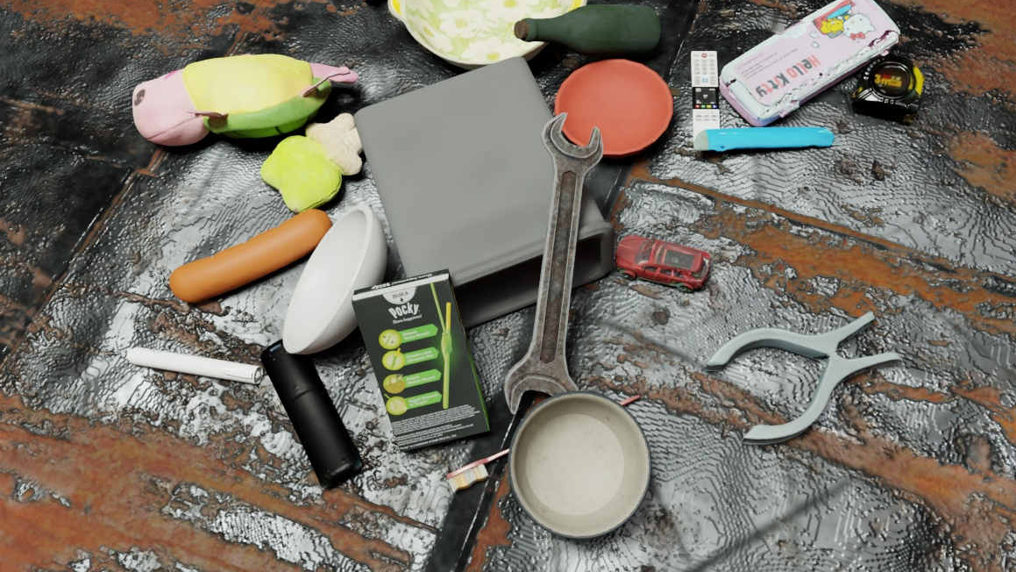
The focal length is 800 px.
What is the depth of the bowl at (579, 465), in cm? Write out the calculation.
Edge pixels: (579, 392), (579, 539)
Real size ~ 12.2 cm
Size in pixels = 539 - 392 = 147 px
Depth = focal length * real size / size in pixels = 800 * 12.2 / 147 = 66.4 cm
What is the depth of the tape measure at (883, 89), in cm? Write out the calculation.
Edge pixels: (860, 79), (921, 95)
Real size ~ 6.6 cm
Size in pixels = sqrt((921 - 860)**2 + (95 - 79)**2) = 63 px
Depth = focal length * real size / size in pixels = 800 * 6.6 / 63 = 83.8 cm
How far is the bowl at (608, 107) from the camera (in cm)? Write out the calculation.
Edge pixels: (554, 107), (673, 107)
Real size ~ 12.5 cm
Size in pixels = 673 - 554 = 119 px
Depth = focal length * real size / size in pixels = 800 * 12.5 / 119 = 84.0 cm
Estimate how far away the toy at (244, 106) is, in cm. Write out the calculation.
Edge pixels: (132, 103), (358, 79)
Real size ~ 24.0 cm
Size in pixels = sqrt((358 - 132)**2 + (103 - 79)**2) = 227 px
Depth = focal length * real size / size in pixels = 800 * 24.0 / 227 = 84.6 cm
